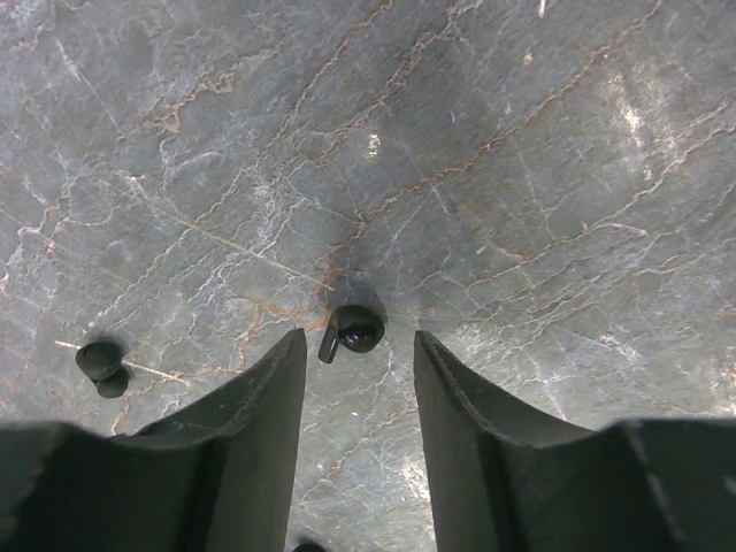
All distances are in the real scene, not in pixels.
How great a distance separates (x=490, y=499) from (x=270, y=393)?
50mm

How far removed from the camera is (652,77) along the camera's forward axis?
0.353 ft

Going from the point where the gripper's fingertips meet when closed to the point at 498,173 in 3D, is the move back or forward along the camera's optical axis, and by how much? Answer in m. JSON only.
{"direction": "back", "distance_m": 0.022}

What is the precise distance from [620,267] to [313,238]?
0.310 ft

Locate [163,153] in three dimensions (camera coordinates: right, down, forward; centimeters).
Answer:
(-6.7, -4.1, 14.9)

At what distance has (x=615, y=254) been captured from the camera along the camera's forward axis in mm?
129

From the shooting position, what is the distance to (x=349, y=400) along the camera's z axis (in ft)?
0.589

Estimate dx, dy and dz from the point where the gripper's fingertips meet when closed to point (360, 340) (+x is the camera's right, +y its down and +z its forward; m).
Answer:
(0.000, 0.001, 0.002)

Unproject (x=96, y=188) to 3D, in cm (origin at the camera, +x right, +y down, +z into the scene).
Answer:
(-9.8, -3.2, 16.2)

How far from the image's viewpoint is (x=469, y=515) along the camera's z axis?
70mm

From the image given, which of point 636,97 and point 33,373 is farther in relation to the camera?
point 33,373

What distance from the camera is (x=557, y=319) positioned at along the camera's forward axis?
14.2cm

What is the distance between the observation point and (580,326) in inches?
5.56

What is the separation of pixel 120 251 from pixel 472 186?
0.439ft

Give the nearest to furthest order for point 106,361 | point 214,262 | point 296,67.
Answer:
1. point 296,67
2. point 214,262
3. point 106,361

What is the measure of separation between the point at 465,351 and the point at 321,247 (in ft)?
0.200

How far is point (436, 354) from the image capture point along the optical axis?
0.116 metres

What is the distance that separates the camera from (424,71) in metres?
0.119

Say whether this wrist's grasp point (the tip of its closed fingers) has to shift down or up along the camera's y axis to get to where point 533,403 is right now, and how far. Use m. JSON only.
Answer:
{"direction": "down", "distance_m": 0.024}

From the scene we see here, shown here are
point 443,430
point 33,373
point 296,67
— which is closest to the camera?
point 443,430

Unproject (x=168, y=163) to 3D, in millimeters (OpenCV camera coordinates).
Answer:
(-66, -38, 150)

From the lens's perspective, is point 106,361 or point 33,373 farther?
point 33,373

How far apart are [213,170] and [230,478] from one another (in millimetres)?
111

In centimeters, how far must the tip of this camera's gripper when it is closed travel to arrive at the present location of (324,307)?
2.0

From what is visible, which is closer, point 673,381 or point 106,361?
point 673,381

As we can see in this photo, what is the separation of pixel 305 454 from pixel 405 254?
111mm

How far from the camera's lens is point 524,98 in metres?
0.116
